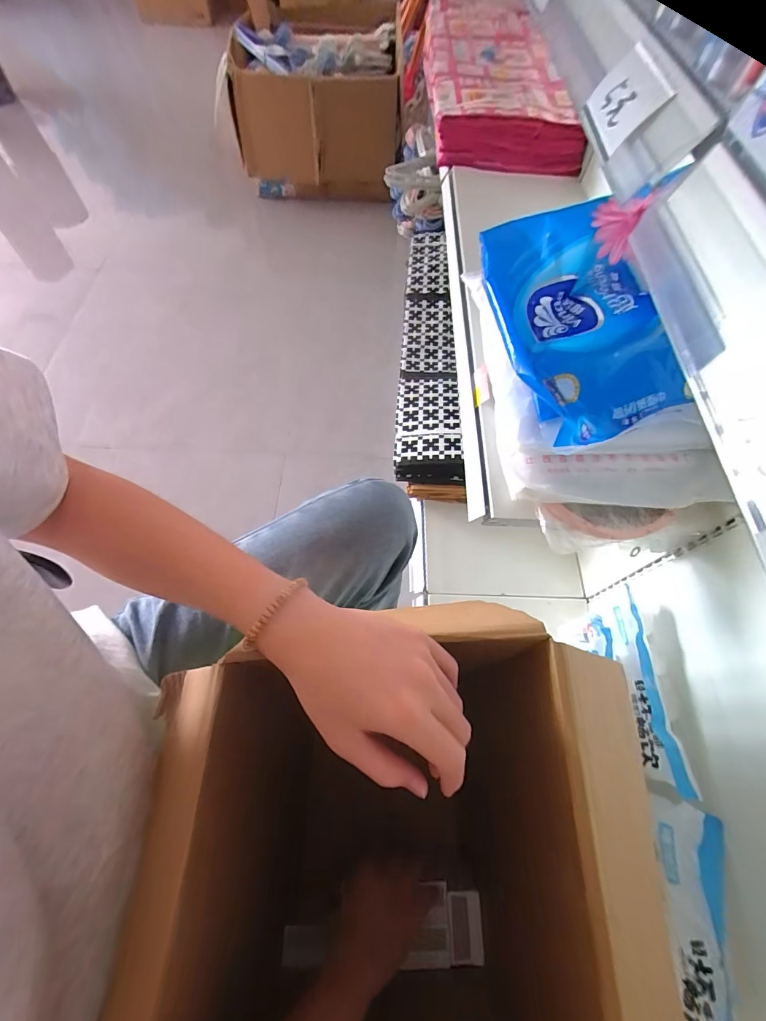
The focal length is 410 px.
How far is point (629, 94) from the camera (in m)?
0.227
